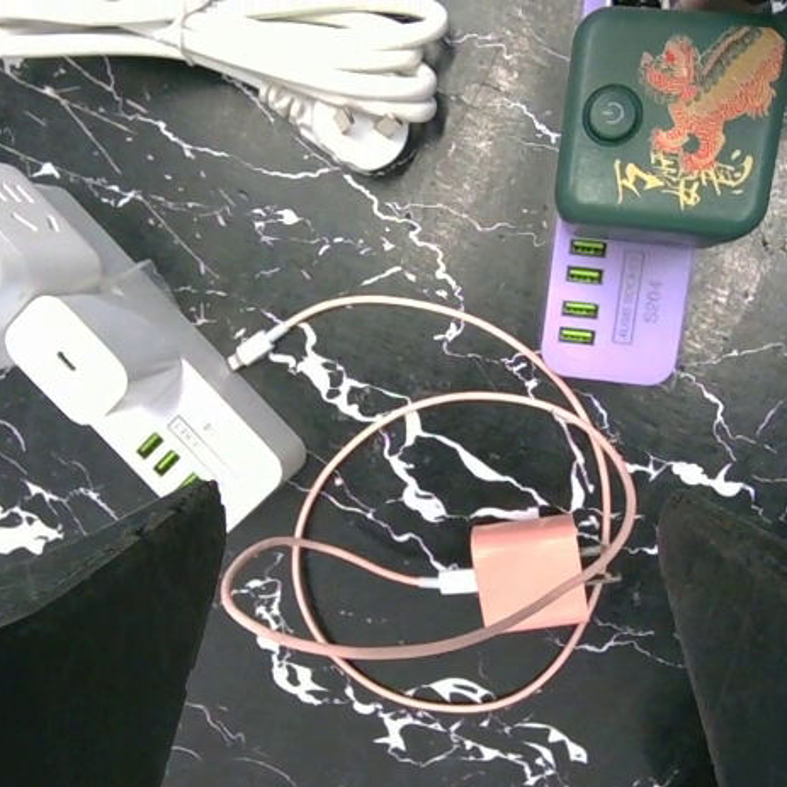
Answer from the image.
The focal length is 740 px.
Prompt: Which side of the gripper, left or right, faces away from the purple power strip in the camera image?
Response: left

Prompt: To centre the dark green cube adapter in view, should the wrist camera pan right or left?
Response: right

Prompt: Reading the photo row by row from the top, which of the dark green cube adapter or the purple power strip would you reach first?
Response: the dark green cube adapter

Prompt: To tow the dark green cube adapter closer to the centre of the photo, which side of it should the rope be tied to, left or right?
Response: left

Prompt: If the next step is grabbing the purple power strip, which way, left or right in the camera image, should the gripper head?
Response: right

